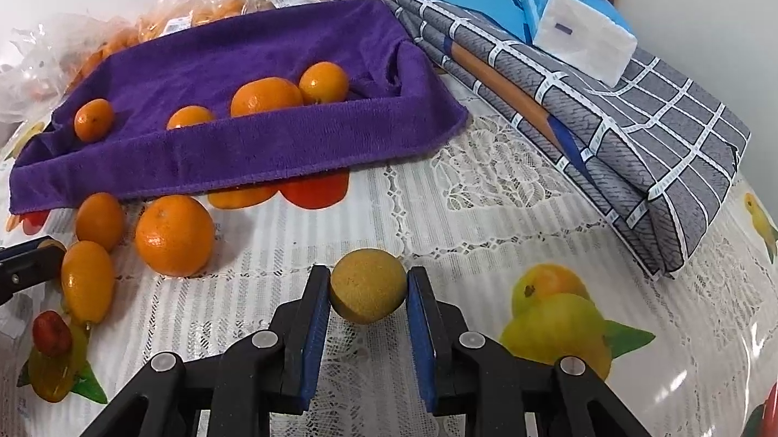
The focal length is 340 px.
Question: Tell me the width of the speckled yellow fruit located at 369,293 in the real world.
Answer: approx. 2.6 centimetres

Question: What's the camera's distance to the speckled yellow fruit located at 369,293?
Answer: approx. 10.3 centimetres

